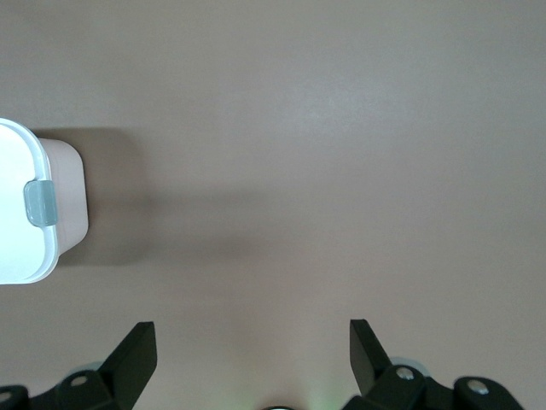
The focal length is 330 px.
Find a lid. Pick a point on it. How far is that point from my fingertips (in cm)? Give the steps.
Where the fingertips would meet: pixel (253, 326), depth ≈ 16.4 cm
Lid: pixel (29, 248), depth ≈ 47.0 cm
Forward = object depth − fingertip depth = 47.0 − 16.4 = 30.6 cm
Right of the fingertips ≈ -34.2 cm
Down from the fingertips ≈ 0.0 cm
Distance = √(forward² + right² + down²) = √(30.6² + (-34.2)² + 0.0²) = 45.9 cm
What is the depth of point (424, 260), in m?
0.624
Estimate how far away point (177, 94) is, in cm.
57.6
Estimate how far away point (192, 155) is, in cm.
59.5
